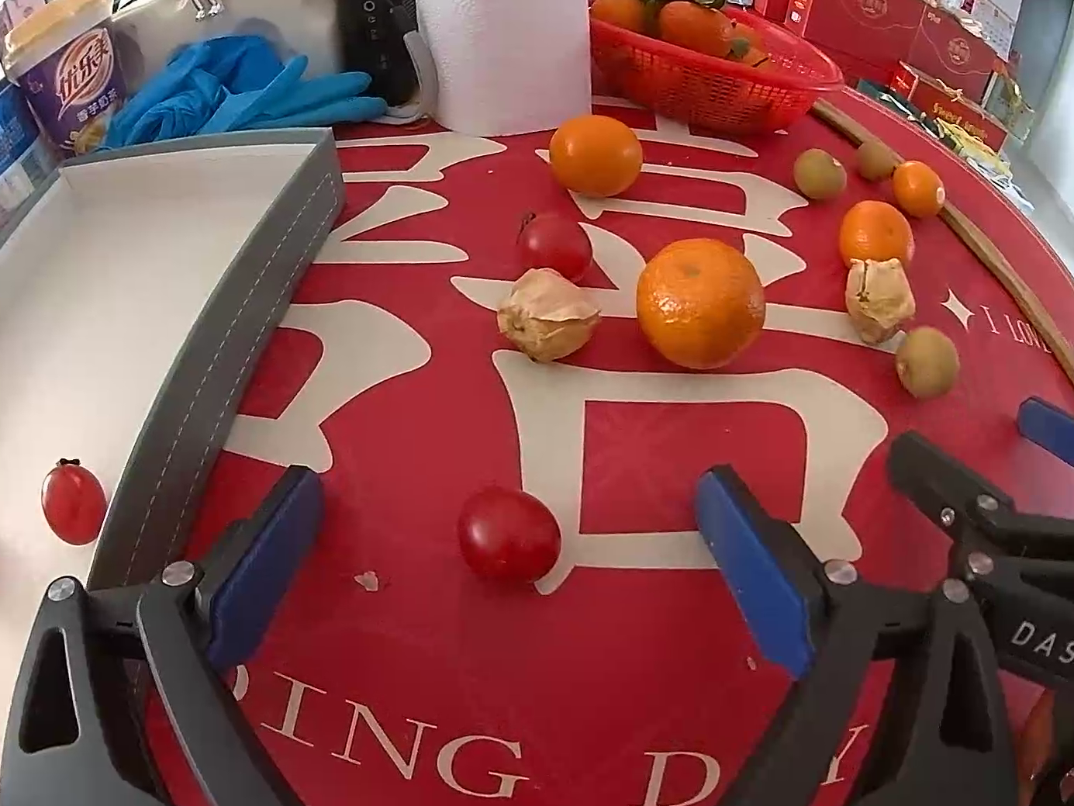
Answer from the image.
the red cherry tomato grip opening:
0.022 m
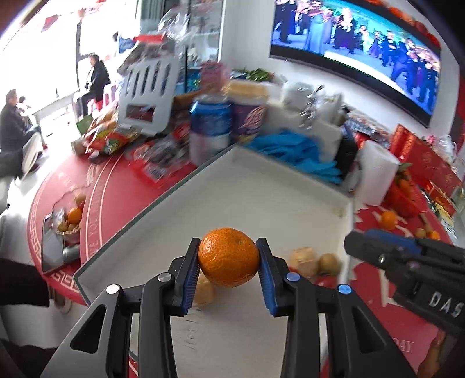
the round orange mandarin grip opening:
0.034 m
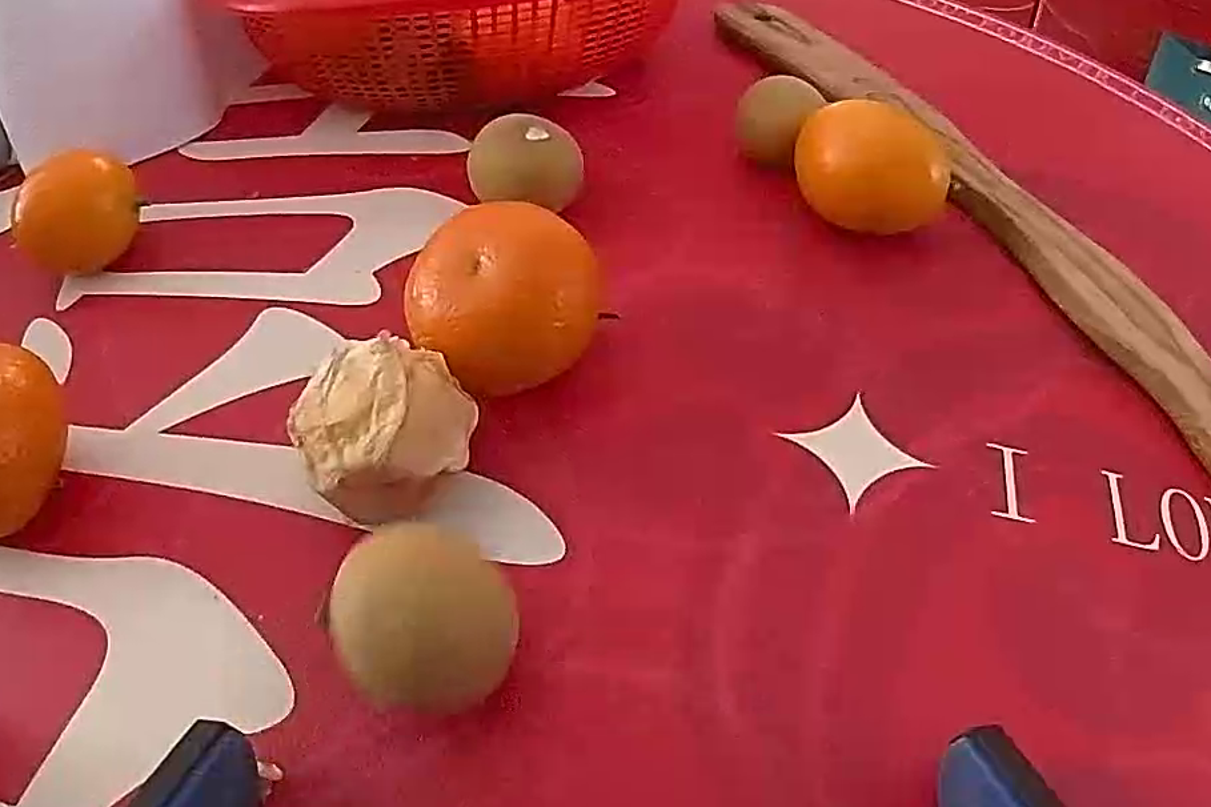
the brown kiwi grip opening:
0.027 m
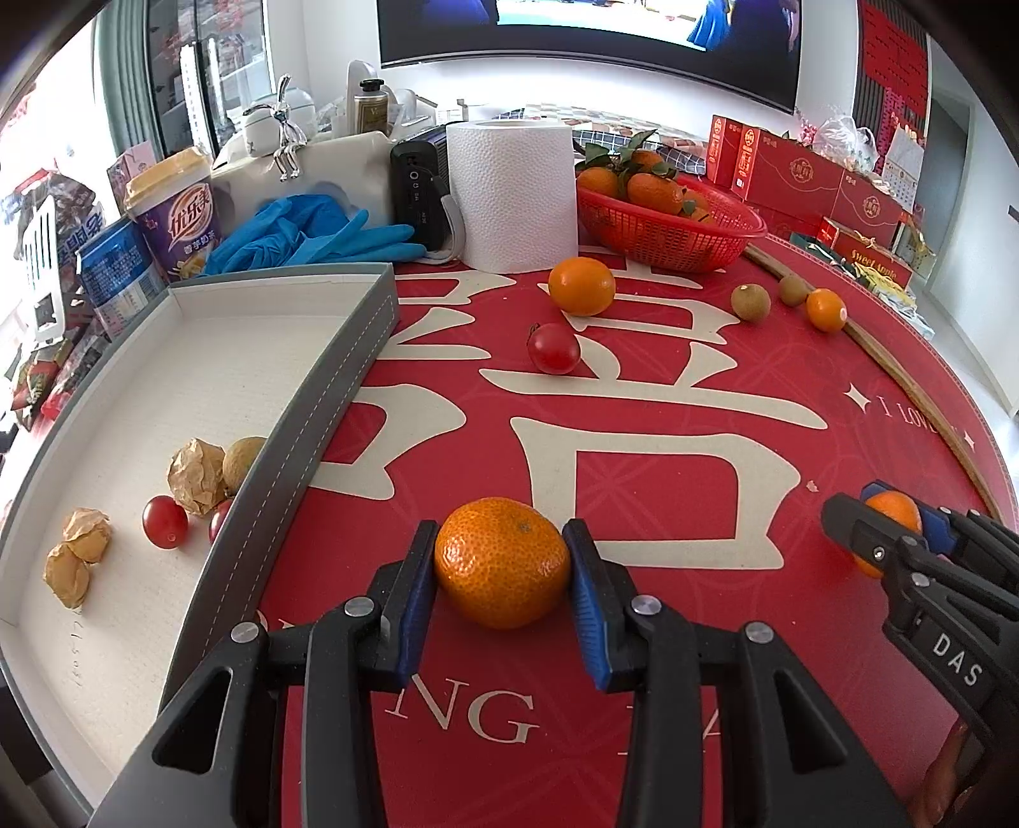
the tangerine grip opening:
0.034 m
